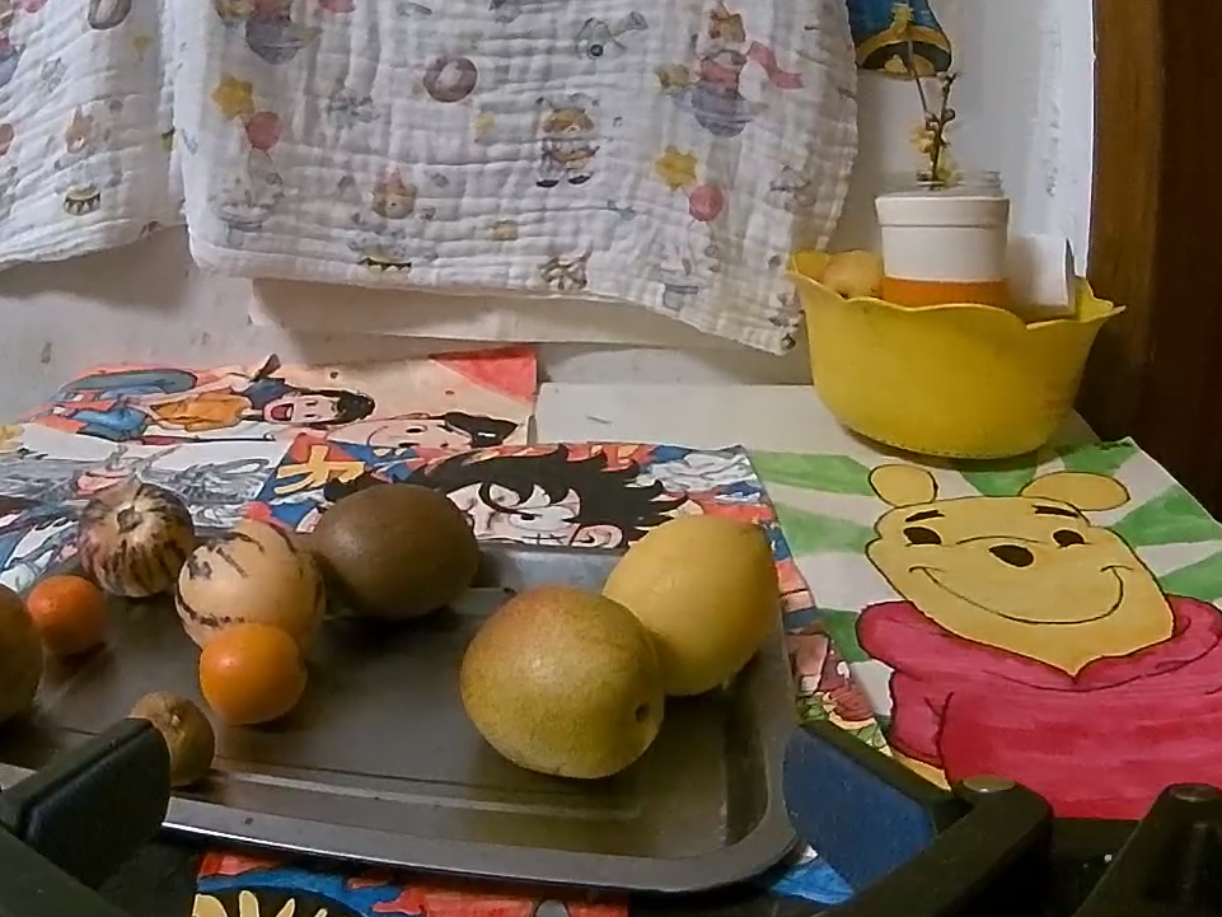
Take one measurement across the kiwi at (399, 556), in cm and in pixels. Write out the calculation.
Actual span ≈ 5.4 cm
Endpoints: (367, 489), (426, 613)
Span in pixels = √((426 - 367)² + (613 - 489)²) = 137 px
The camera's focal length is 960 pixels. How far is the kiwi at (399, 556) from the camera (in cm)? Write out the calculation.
Distance = focal length · actual span / span in pixels = 960 · 5.4 / 137 = 37.8 cm
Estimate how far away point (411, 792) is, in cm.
27.0
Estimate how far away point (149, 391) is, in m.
0.680
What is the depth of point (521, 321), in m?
0.674
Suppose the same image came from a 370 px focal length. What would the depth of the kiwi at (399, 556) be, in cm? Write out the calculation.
Distance = focal length · actual span / span in pixels = 370 · 5.4 / 137 = 14.6 cm
